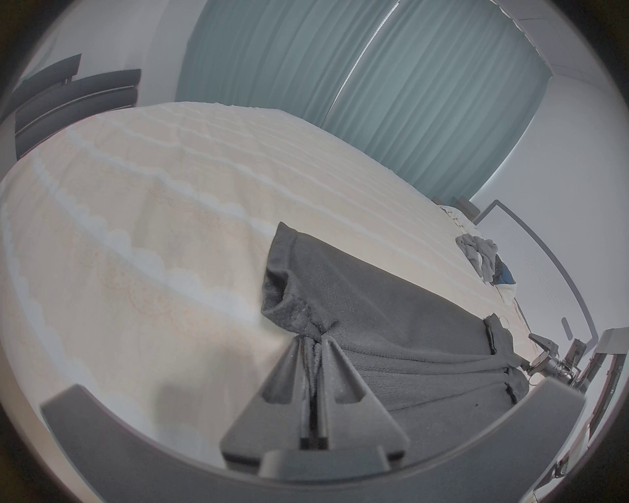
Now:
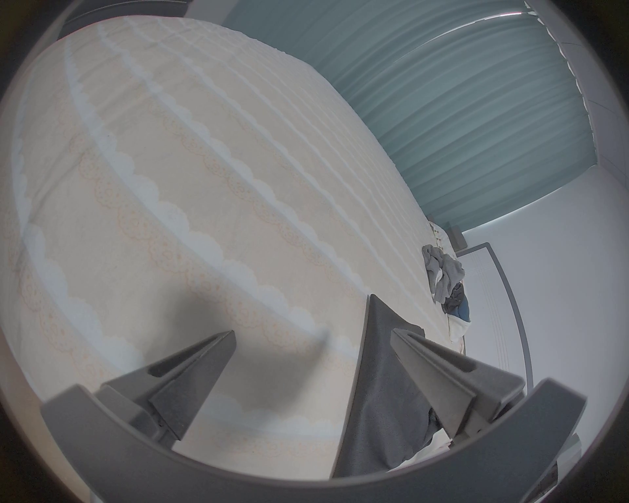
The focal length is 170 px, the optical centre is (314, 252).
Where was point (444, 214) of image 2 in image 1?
[447, 190]
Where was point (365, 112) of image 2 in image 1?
[343, 133]
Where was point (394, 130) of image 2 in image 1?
[375, 137]
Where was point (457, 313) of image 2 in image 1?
[502, 280]
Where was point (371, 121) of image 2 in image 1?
[352, 139]
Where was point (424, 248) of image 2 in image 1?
[457, 240]
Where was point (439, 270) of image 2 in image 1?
[478, 254]
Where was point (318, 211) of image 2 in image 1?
[423, 276]
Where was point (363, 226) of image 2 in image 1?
[436, 263]
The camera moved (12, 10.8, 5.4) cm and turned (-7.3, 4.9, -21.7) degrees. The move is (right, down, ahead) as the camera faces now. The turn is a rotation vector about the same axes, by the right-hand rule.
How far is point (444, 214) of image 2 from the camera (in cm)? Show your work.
In image 1: (447, 190)
Lens distortion: too large to triangulate
Depth ≈ 143.1 cm
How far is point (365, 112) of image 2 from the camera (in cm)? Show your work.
In image 1: (343, 133)
Lens distortion: too large to triangulate
Depth ≈ 109.9 cm
